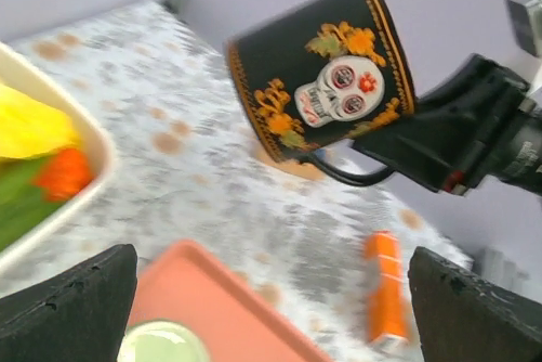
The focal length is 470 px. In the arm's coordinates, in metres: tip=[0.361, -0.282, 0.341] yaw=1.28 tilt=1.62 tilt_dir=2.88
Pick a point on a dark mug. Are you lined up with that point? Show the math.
Dark mug: at (319, 72)
Spot straight below the gripper: below the picture
Offset right in the picture ≈ 0.047 m
Offset up in the picture ≈ 0.179 m
Picture right, in the arm's axes = (cos(yaw), sin(yaw)) = (cos(1.28), sin(1.28)) = (0.287, 0.958)
Picture up, in the arm's axes = (-sin(yaw), cos(yaw)) = (-0.958, 0.287)
Move = offset right × picture right + offset up × picture up = 0.047 × (0.287, 0.958) + 0.179 × (-0.958, 0.287) = (-0.158, 0.096) m
New position = tip + move = (0.361, -0.282) + (-0.158, 0.096) = (0.203, -0.186) m
Length of the move = √((-0.158)² + 0.096²) = 0.185 m
Lined up (within 0.02 m)? 0.185 ≥ 0.02, so no
